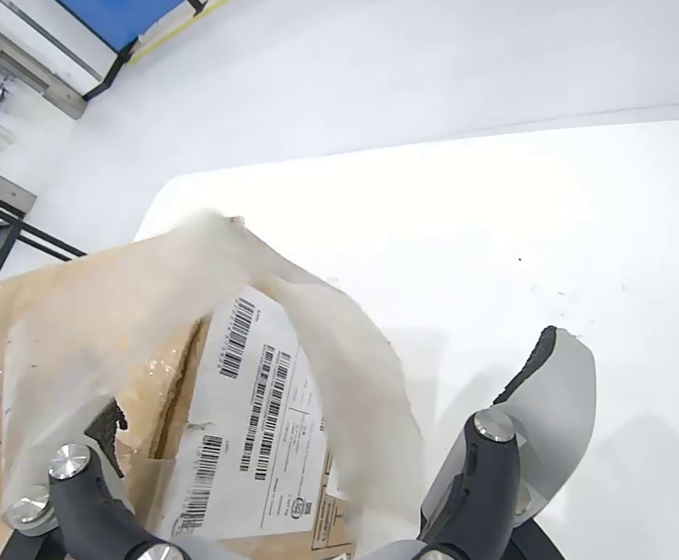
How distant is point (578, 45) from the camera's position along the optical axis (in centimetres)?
112.3

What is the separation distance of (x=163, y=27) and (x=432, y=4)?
3255mm

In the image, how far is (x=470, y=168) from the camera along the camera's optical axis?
0.307 m

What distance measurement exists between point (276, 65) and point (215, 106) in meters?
0.455

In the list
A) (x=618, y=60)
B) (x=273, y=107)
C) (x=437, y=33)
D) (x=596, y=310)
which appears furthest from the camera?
(x=273, y=107)

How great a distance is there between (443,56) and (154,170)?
179.2 cm

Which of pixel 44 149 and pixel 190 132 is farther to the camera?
pixel 44 149

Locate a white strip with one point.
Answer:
(62, 319)

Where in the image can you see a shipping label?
(272, 416)

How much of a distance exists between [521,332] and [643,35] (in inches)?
48.76

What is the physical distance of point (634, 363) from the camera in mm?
199

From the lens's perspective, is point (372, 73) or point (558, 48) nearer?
point (558, 48)

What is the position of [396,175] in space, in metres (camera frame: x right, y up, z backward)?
(0.045, 0.087, -0.343)

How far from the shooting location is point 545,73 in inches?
45.06

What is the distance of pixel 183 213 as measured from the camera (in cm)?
51.2

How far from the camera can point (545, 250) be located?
0.250 m

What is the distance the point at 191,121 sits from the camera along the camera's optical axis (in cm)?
234.7

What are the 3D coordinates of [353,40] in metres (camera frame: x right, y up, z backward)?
(0.046, 1.033, -1.750)

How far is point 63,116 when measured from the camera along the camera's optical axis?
14.065ft
